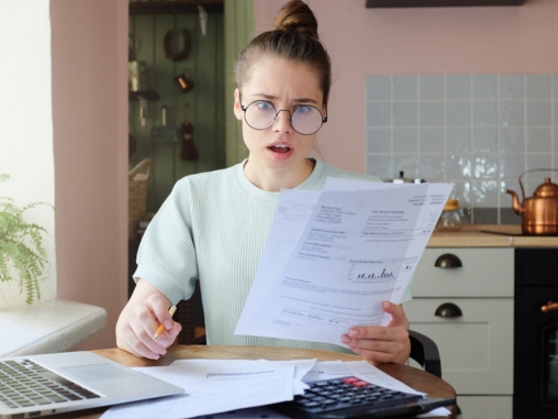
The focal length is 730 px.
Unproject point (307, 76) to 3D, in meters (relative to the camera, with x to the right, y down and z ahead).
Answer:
(0.05, -0.25, 1.39)

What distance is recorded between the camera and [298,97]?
1.35 metres

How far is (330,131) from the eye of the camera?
10.7ft

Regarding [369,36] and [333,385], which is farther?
[369,36]

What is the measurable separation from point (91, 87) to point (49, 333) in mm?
910

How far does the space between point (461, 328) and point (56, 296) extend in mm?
1504

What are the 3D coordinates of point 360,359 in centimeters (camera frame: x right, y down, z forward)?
(13, 23, 114)

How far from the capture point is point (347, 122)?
3.28m

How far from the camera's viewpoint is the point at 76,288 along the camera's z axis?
204 centimetres

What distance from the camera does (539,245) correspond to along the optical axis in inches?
104

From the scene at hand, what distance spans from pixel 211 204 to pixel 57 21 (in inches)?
30.2

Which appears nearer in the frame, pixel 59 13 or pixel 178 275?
pixel 178 275

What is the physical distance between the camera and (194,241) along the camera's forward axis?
1486 millimetres

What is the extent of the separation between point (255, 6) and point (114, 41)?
3.20ft

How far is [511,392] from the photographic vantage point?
8.77 ft

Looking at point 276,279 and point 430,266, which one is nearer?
point 276,279

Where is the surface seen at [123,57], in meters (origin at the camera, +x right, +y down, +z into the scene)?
(-0.54, -0.52, 2.50)

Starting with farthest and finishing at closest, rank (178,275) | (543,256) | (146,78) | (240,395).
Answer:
(146,78) > (543,256) > (178,275) > (240,395)

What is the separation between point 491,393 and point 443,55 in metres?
1.47

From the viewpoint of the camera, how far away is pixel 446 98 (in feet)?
10.7

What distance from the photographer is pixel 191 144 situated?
15.7 feet

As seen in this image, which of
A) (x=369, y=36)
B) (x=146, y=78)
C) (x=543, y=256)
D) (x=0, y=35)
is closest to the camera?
(x=0, y=35)

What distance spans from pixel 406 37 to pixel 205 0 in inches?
70.1
